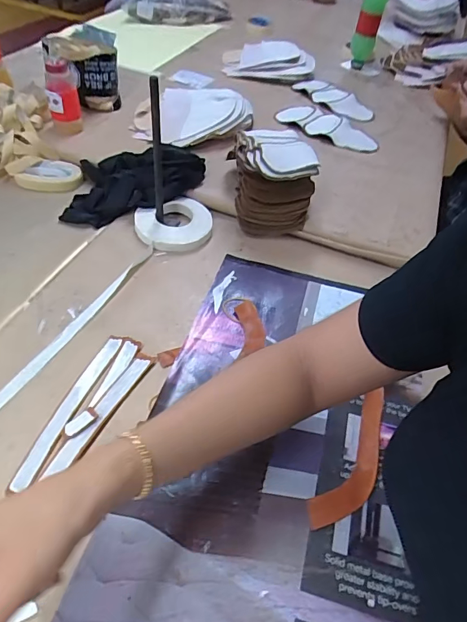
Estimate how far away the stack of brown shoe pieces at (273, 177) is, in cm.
66.7
